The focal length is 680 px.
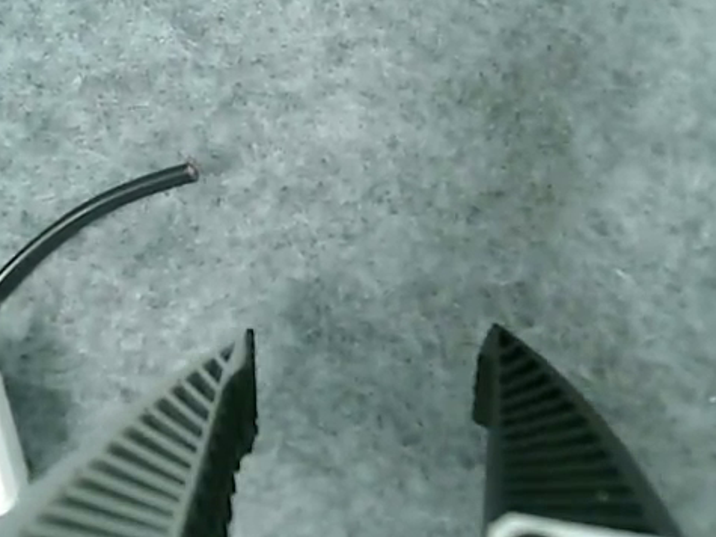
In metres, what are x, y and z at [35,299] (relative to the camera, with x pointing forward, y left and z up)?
(0.137, 0.066, -0.006)

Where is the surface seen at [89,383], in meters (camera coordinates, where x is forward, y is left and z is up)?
(0.136, 0.054, -0.023)

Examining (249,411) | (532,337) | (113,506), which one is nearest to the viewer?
(113,506)

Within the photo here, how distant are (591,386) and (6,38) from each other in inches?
5.68

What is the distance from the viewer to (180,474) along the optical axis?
9.0 cm

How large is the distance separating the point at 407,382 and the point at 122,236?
66mm

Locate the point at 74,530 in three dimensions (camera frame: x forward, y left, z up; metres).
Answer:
(0.080, 0.033, -0.031)

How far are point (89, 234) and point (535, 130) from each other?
9.8cm

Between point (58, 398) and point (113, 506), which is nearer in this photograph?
point (113, 506)

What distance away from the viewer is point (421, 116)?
14.8 centimetres

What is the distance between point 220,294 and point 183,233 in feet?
0.050

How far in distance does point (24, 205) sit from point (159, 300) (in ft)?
0.113

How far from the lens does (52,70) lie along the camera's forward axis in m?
0.142

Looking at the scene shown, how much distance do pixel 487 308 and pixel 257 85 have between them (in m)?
0.069

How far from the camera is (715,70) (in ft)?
0.505

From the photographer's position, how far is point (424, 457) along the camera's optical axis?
141mm

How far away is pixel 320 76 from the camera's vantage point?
0.146 metres

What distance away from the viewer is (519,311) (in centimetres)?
14.5

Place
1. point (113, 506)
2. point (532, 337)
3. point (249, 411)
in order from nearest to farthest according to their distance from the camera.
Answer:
point (113, 506)
point (249, 411)
point (532, 337)

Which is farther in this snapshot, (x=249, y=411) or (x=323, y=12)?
(x=323, y=12)

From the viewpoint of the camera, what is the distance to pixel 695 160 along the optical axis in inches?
5.99

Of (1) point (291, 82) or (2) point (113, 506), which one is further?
(1) point (291, 82)

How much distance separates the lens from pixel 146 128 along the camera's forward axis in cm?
14.2
